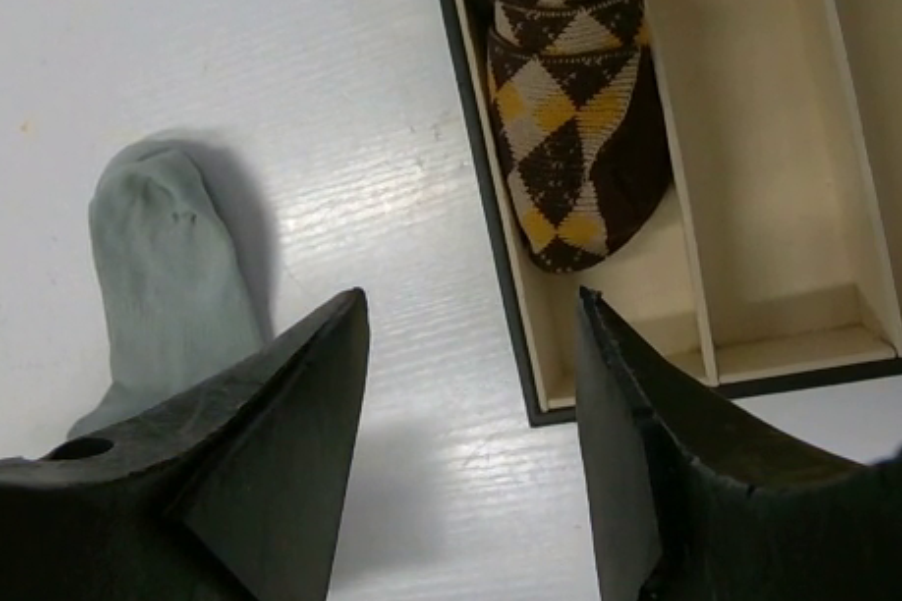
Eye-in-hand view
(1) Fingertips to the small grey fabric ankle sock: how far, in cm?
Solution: 24.2 centimeters.
